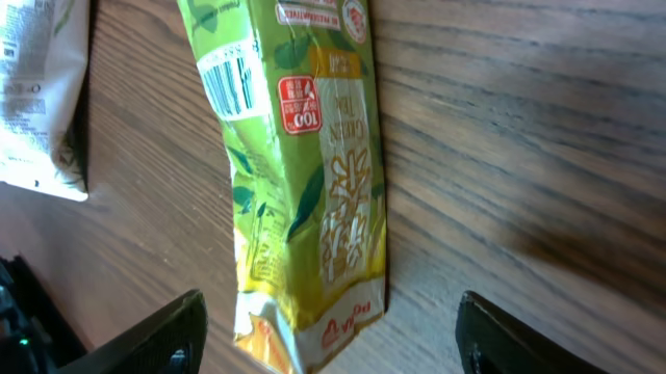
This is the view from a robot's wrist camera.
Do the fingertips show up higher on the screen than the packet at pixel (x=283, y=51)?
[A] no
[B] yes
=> A
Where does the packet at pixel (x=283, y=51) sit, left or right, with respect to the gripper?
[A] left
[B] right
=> A
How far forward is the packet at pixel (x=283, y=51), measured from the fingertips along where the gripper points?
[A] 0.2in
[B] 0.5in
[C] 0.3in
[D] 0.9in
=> D
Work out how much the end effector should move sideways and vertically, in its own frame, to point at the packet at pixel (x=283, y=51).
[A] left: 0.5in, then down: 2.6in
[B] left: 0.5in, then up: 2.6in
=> B
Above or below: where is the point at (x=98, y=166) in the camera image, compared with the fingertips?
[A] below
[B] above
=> B
